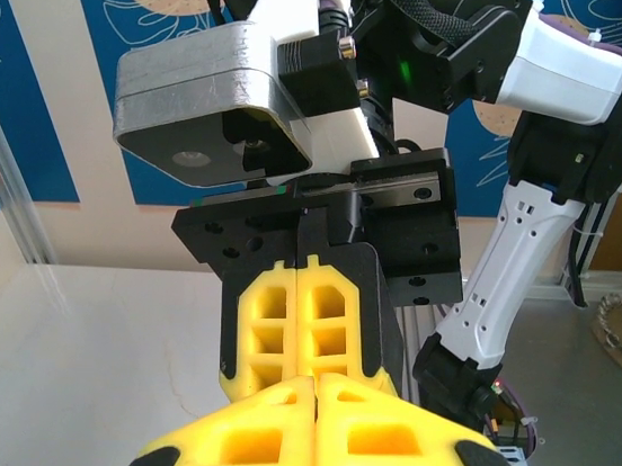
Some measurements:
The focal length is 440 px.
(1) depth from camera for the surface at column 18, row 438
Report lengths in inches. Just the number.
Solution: 22.5
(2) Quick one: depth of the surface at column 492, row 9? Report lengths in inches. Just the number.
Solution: 8.9
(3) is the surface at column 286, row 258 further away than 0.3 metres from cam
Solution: no
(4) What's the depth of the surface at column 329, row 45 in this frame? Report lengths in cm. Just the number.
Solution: 10.6
